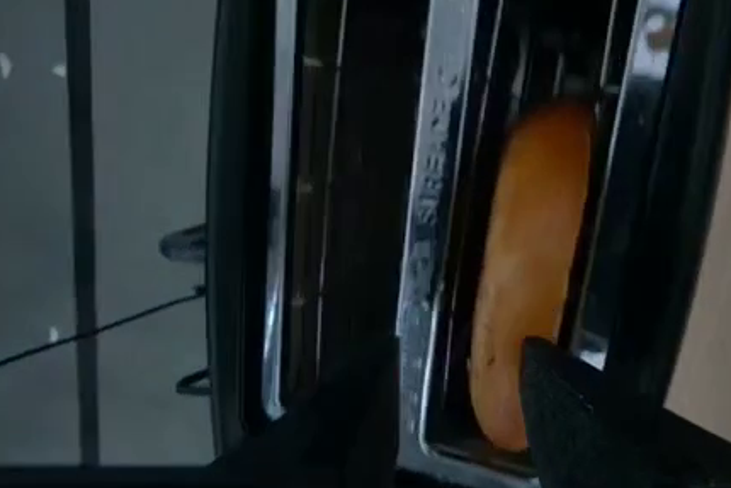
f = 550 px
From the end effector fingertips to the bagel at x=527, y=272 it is 2.1 cm.
